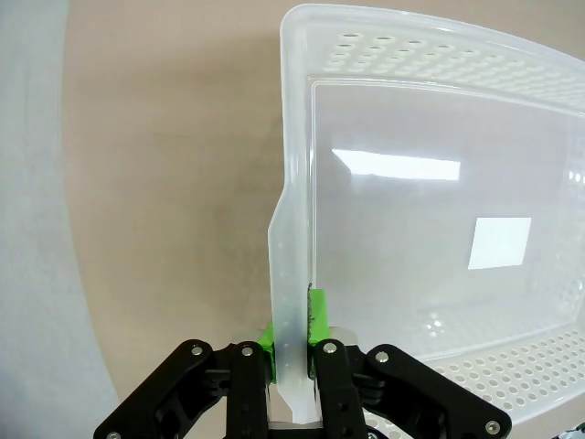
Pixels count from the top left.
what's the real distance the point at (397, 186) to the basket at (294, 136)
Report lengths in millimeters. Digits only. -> 94
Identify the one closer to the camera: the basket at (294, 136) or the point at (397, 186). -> basket at (294, 136)
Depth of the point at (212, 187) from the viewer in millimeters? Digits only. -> 180
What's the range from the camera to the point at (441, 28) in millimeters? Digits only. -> 93
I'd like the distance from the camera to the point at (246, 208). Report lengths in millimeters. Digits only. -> 185
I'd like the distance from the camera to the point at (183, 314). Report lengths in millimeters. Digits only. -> 205
